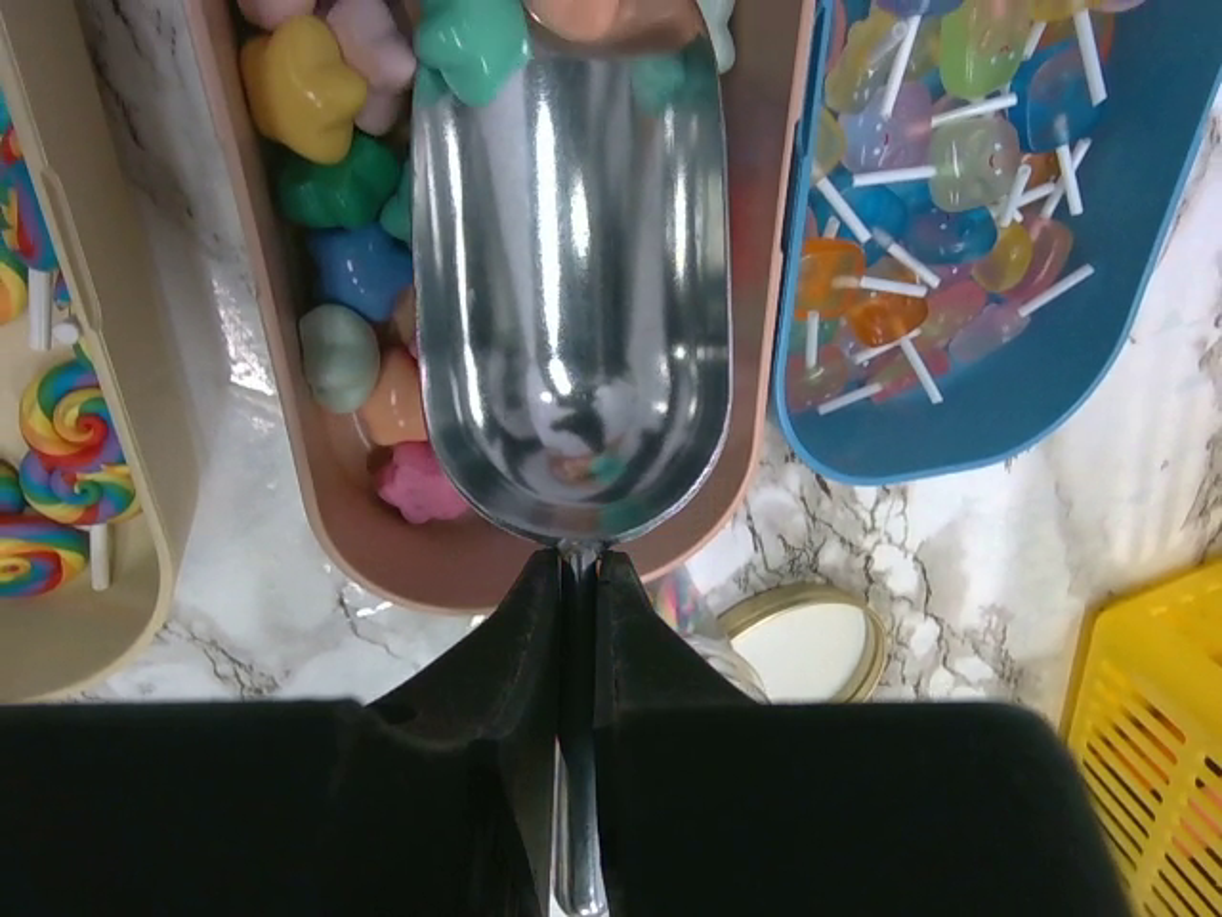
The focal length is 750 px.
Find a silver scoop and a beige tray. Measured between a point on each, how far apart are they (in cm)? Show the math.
Silver scoop: at (569, 239), depth ≈ 14.3 cm
Beige tray: at (455, 564), depth ≈ 18.6 cm
Offset across the image ≈ 7.4 cm
Depth offset = 18.6 − 14.3 = 4.3 cm
Distance = √(offset across the image² + depth offset²) = √(7.4² + 4.3²) = 8.6 cm
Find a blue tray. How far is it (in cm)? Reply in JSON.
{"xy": [1007, 400], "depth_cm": 21.1}
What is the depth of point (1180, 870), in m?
0.316
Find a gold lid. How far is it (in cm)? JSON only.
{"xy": [783, 600], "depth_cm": 26.2}
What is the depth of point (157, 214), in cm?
15.5
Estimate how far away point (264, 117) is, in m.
0.131
